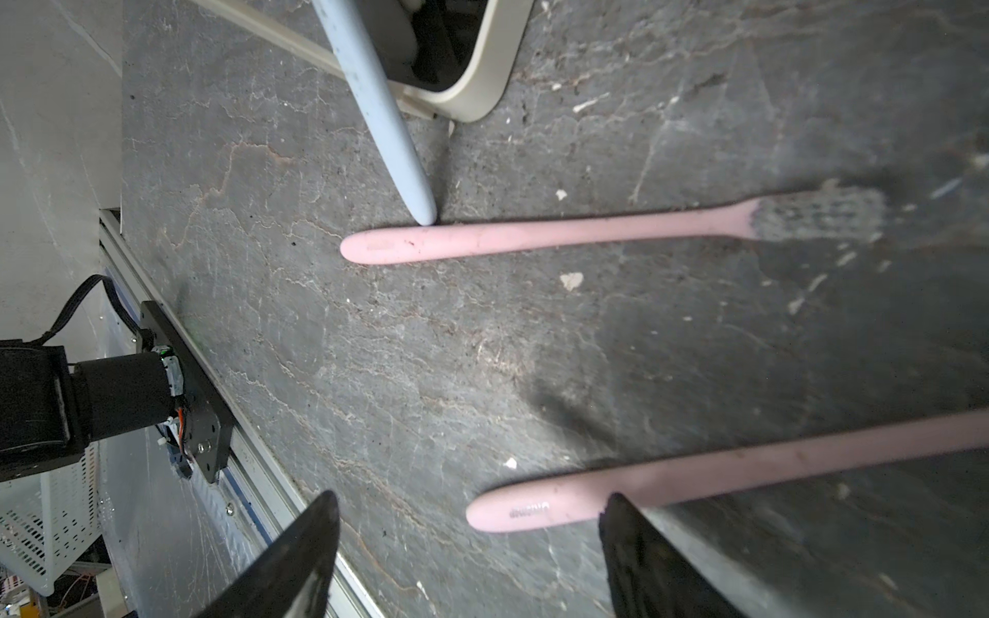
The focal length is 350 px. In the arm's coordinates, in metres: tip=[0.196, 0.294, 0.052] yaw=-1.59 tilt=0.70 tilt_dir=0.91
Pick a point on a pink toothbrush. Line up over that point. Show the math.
Pink toothbrush: pixel (568, 498)
Where the gripper would land: (541, 447)
Offset right in the image ≈ 0.012 m
Offset up in the image ≈ -0.013 m
Image right, in the arm's axes = (cos(yaw), sin(yaw)) = (cos(-1.59), sin(-1.59)) = (-0.019, -1.000)
Image up, in the arm's axes = (-sin(yaw), cos(yaw)) = (1.000, -0.019)
Move = offset right · image right + offset up · image up = 0.012 · (-0.019, -1.000) + (-0.013) · (1.000, -0.019) = (-0.013, -0.012) m
Goal = tip + move = (0.196, 0.294) + (-0.013, -0.012) = (0.183, 0.282) m
Length of the move = √((-0.013)² + (-0.012)²) = 0.018 m
Lined up before the move (within 0.02 m)? 0.018 < 0.02, so yes
